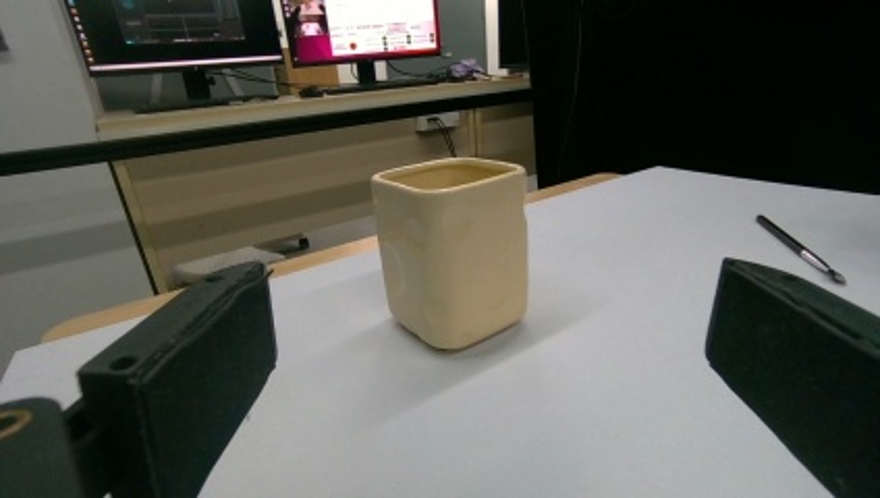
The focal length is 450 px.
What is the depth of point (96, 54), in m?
1.386
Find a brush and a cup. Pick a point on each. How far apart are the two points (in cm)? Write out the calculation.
Brush: at (800, 250), depth ≈ 38.0 cm
Cup: at (451, 250), depth ≈ 25.7 cm
Difference in the image plane ≈ 30.1 cm
Depth difference = 38.0 - 25.7 = 12.3 cm
Total distance = sqrt(difference in the image plane^2 + depth difference^2) = sqrt(30.1^2 + 12.3^2) = 32.5 cm
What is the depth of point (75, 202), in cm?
111.3
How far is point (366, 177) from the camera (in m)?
1.552
